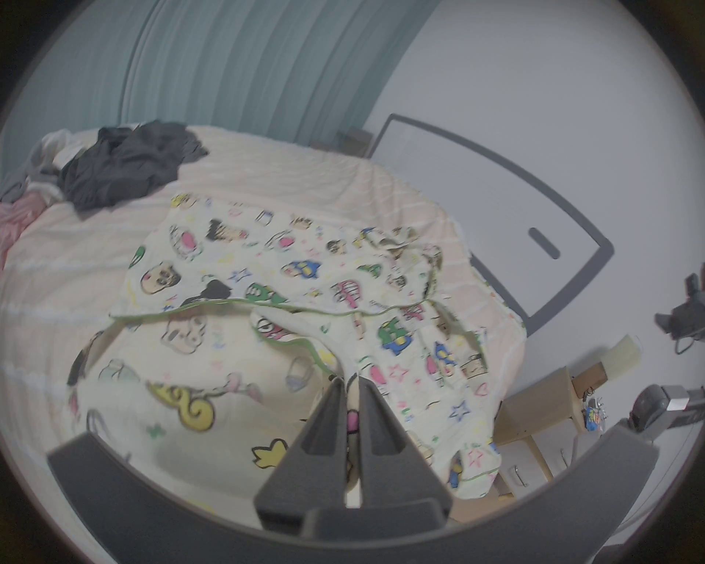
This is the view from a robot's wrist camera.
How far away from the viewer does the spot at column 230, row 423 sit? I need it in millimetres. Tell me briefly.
Somewhere near 92mm.
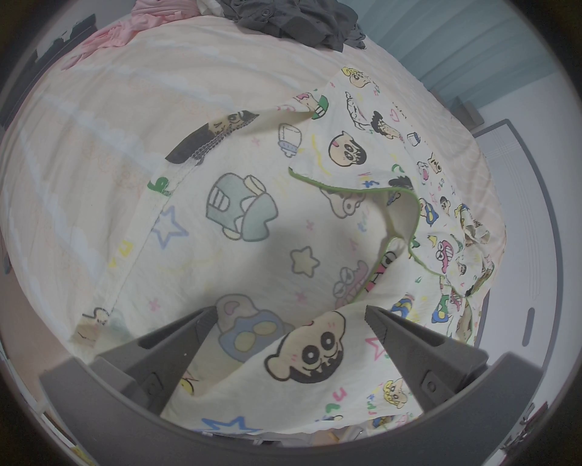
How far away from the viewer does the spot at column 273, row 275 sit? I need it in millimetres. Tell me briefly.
Somewhere near 95mm.
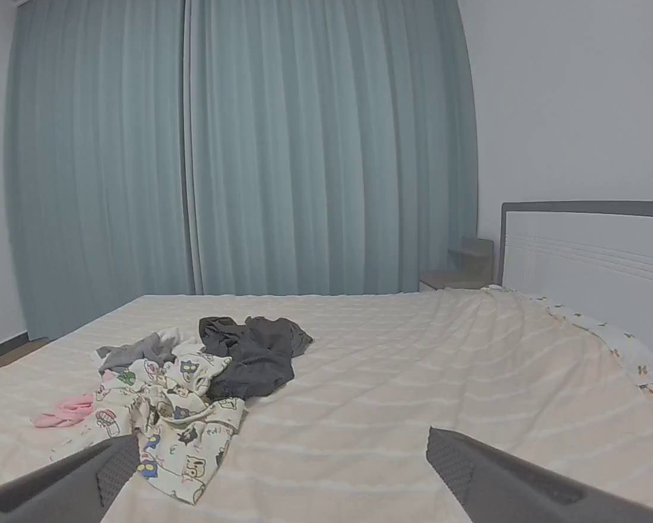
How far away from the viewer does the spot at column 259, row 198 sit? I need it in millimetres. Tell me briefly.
Somewhere near 1733mm.
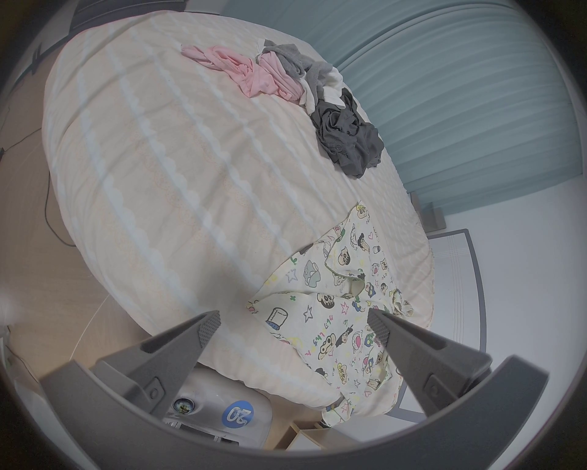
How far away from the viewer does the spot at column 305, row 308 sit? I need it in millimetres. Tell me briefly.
Somewhere near 211mm.
